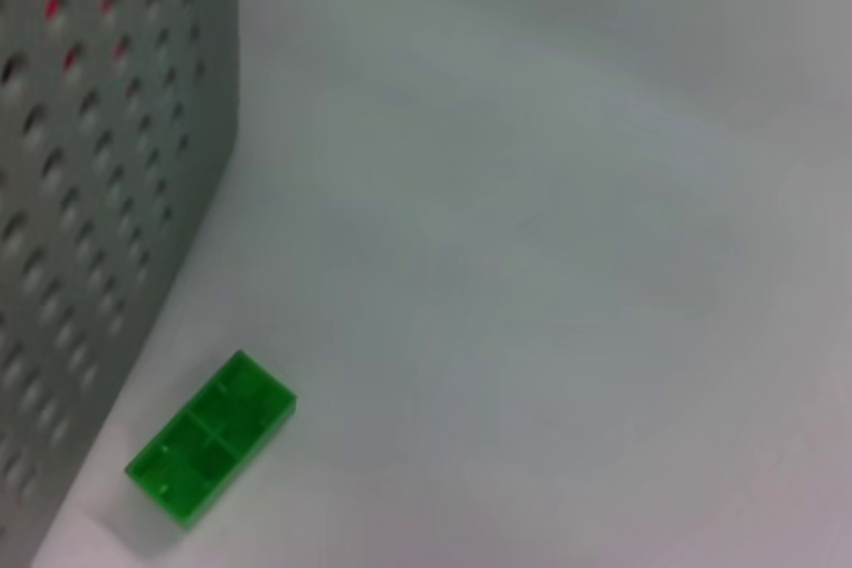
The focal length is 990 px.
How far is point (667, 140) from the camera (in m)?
0.246
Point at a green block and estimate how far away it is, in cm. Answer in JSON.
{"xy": [210, 436], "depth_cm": 19.2}
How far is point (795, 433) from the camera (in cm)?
21.3
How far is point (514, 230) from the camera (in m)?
0.231
